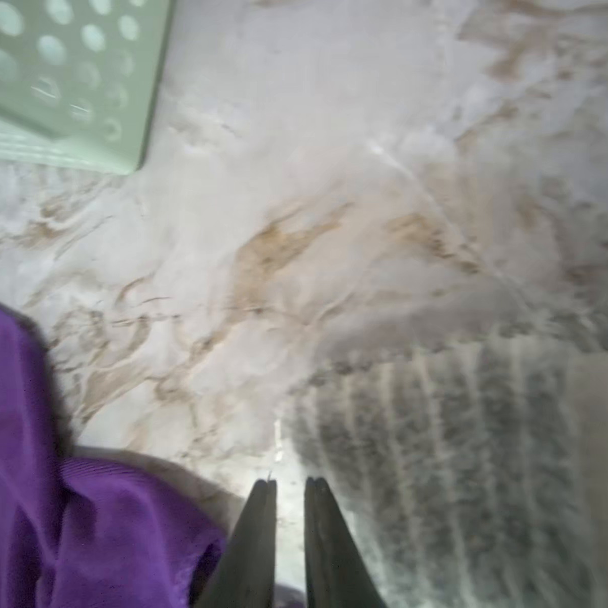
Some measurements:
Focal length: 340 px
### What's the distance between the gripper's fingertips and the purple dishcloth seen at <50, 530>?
About 17cm

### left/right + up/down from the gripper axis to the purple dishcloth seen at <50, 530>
13cm to the left, 9cm down

